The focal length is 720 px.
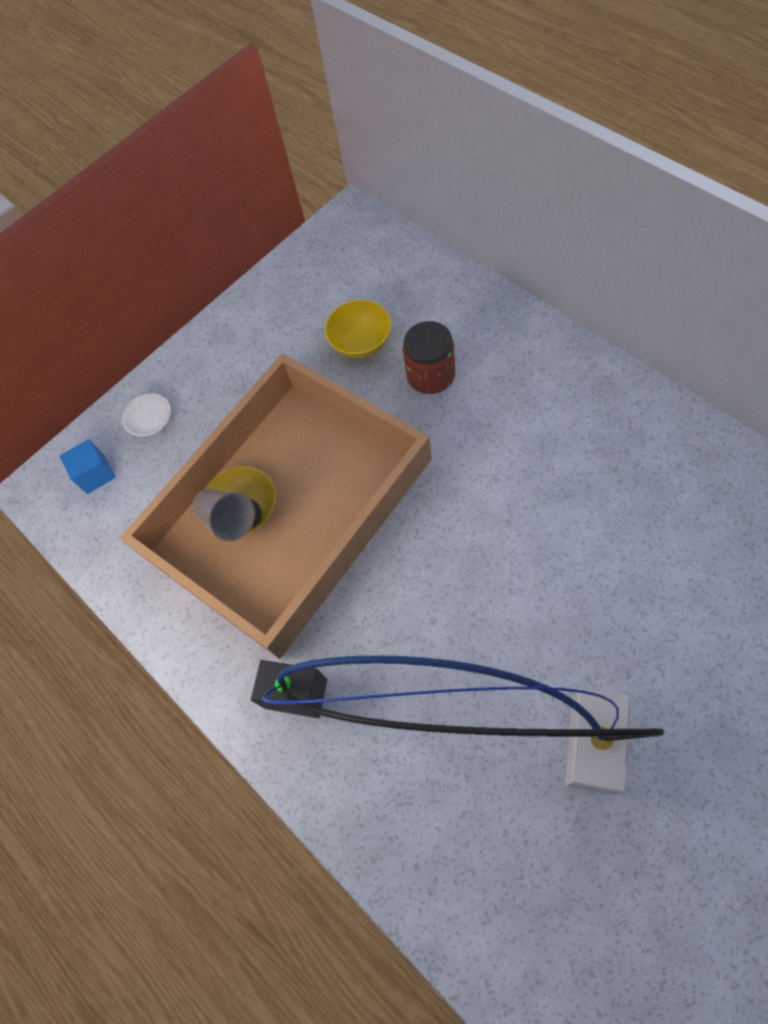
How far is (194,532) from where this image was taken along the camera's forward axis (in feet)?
3.841

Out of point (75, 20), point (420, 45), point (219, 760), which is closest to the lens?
point (420, 45)

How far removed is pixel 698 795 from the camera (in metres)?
0.937

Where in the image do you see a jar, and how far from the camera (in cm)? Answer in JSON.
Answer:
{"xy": [429, 357], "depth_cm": 114.1}

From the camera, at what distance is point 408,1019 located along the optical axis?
4.707 feet

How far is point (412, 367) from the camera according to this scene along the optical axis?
116.9cm

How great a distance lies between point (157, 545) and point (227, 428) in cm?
22.1

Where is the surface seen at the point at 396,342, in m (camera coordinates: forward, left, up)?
(1.282, -0.022, 0.302)

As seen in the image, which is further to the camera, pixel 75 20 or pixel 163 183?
pixel 75 20

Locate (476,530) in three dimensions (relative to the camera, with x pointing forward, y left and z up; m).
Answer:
(1.120, -0.144, -0.029)

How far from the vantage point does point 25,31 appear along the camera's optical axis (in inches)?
115.73

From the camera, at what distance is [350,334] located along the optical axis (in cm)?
129.5

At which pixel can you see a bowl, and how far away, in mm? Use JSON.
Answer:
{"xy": [358, 328], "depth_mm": 1298}

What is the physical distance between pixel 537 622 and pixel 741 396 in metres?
0.469

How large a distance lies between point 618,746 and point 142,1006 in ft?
4.049

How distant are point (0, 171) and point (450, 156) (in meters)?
2.171

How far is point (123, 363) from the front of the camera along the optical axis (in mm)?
1610

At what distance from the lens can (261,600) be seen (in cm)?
111.0

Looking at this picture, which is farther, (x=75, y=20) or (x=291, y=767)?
(x=75, y=20)
